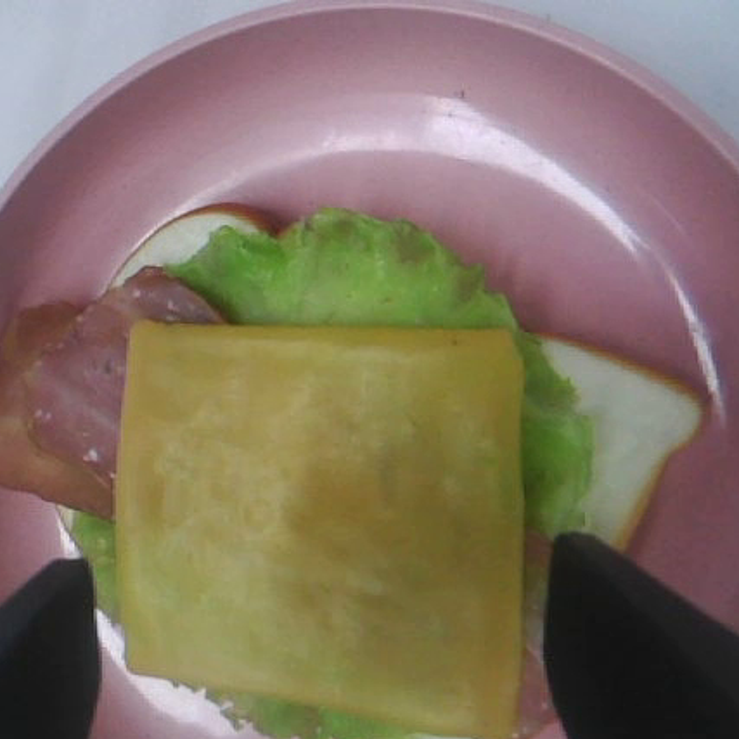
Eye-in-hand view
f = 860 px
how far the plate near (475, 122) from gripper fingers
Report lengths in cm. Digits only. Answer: 12.3
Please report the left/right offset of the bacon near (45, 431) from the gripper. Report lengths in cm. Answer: 5.8 left
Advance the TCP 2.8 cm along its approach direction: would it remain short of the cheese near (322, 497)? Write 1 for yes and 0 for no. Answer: 1
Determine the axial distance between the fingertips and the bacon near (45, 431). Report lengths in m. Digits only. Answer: 0.081
